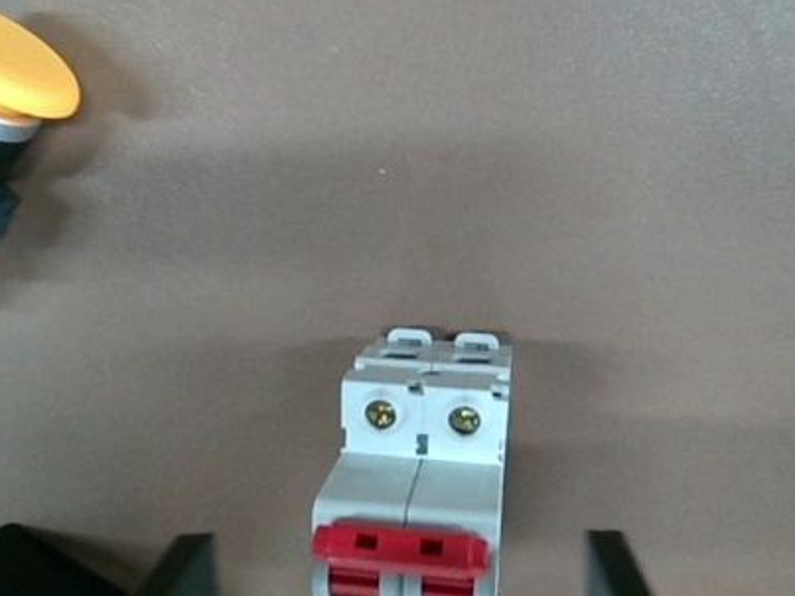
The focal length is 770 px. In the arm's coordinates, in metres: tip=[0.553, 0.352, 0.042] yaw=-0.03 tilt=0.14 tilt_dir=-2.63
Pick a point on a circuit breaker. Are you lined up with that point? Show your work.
Circuit breaker: pixel (411, 543)
Going straight down, the gripper lands at: (400, 557)
Gap right in the image: about 0.007 m
Gap up in the image: about 0.017 m
Image right, in the arm's axes = (cos(yaw), sin(yaw)) = (cos(-0.03), sin(-0.03)) = (1.000, -0.030)
Image up, in the arm's axes = (-sin(yaw), cos(yaw)) = (0.030, 1.000)
Move = gap right * image right + gap up * image up = 0.007 * (1.000, -0.030) + 0.017 * (0.030, 1.000) = (0.008, 0.017) m
Target = tip + move = (0.553, 0.352) + (0.008, 0.017) = (0.561, 0.369) m
Distance to move = sqrt(0.008^2 + 0.017^2) = 0.019 m
Lined up (within 0.02 m)? 0.019 < 0.02, so yes
